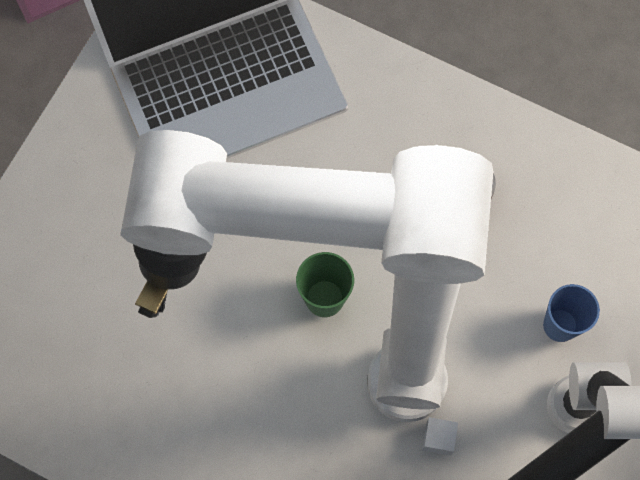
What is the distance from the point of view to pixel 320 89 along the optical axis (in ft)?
5.84

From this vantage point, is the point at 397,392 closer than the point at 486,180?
No

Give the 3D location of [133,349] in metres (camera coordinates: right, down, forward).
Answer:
(-0.261, 0.153, 1.674)

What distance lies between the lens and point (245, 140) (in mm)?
1756

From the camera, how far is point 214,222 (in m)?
1.04

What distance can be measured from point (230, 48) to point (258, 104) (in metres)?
0.10

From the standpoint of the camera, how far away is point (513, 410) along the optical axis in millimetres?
1649

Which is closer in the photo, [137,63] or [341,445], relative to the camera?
[341,445]

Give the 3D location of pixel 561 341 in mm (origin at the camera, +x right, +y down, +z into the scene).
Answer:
(336, 141, 1670)

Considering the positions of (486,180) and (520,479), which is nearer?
(486,180)

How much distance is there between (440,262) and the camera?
3.103ft

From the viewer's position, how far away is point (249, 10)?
1808mm

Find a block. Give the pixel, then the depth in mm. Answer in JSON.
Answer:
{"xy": [440, 436], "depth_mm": 1599}

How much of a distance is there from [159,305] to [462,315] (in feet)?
1.94

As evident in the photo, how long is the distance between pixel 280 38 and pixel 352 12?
111.4cm

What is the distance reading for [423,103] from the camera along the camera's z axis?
178.7 centimetres

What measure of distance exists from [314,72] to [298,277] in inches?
13.90

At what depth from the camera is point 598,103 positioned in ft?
9.22
